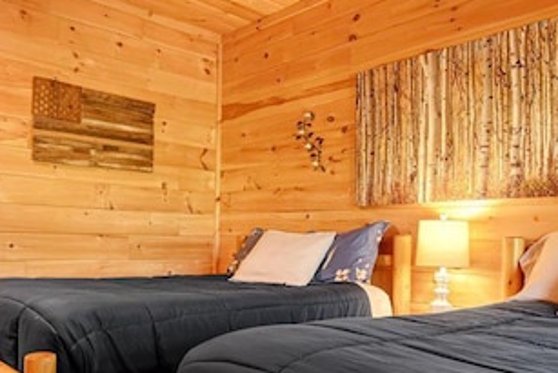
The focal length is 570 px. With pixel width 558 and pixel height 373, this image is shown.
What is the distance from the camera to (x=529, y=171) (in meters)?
2.77

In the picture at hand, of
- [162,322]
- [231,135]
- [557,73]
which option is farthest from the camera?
[231,135]

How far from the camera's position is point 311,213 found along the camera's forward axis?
3732mm

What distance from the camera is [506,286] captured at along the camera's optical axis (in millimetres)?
2676

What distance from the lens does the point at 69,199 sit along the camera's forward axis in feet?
11.6

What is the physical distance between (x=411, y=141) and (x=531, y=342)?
1942mm

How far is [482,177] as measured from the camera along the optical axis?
2927mm

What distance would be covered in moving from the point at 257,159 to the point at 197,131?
20.8 inches

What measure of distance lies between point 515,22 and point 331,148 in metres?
1.23

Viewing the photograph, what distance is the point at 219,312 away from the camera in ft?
7.23

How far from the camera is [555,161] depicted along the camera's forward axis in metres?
2.69

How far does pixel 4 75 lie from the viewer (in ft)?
10.9

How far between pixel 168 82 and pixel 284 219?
1.30m

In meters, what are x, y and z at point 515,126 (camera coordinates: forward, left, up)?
(2.83, -1.11, 0.27)

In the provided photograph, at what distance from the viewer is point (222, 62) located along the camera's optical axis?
450 centimetres

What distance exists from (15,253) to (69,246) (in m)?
0.34

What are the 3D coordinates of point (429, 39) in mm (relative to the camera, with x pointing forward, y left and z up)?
(3241, -808, 787)

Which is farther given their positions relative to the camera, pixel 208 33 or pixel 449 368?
pixel 208 33

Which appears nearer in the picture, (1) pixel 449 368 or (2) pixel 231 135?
(1) pixel 449 368

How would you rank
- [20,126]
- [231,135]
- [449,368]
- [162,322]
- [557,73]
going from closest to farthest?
[449,368], [162,322], [557,73], [20,126], [231,135]

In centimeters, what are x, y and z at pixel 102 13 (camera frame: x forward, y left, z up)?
(379, 117, 112)

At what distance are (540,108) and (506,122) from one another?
16 cm

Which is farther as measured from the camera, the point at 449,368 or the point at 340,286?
the point at 340,286
